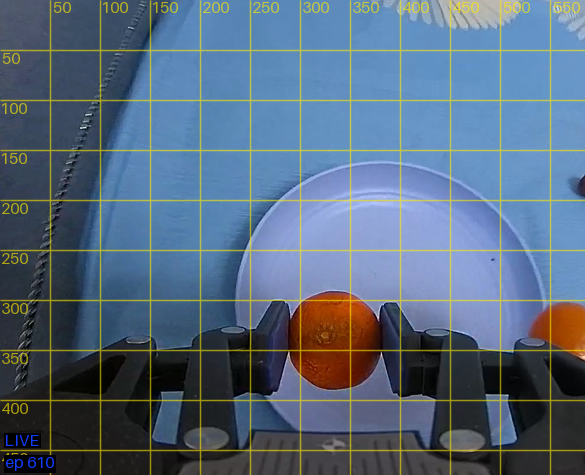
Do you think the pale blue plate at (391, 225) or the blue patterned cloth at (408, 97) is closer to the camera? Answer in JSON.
{"value": "pale blue plate"}
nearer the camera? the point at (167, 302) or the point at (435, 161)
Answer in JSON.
{"value": "point at (167, 302)"}
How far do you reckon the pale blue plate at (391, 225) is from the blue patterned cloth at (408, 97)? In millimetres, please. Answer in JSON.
{"value_mm": 139}
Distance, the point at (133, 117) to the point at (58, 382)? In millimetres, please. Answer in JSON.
{"value_mm": 273}
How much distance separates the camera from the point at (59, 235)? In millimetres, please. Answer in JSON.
{"value_mm": 246}
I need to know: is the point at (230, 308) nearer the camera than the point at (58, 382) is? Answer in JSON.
{"value": false}
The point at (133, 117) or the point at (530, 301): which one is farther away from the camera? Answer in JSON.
{"value": "point at (133, 117)"}
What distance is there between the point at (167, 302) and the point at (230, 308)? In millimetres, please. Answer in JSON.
{"value_mm": 41}
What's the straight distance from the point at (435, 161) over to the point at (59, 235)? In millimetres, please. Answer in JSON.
{"value_mm": 282}
